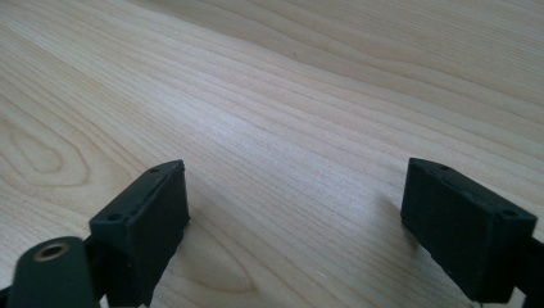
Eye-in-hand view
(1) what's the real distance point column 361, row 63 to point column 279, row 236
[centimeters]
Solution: Looks like 9.6 centimeters.
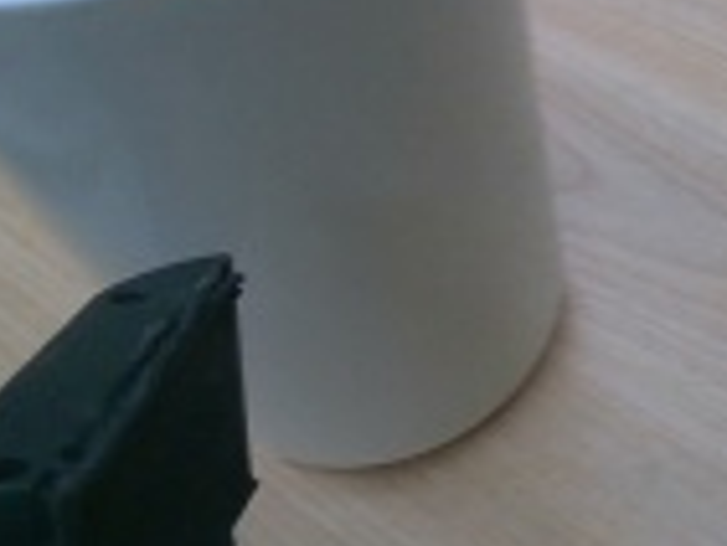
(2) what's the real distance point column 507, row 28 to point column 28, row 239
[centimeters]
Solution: Looks like 12.3 centimeters.
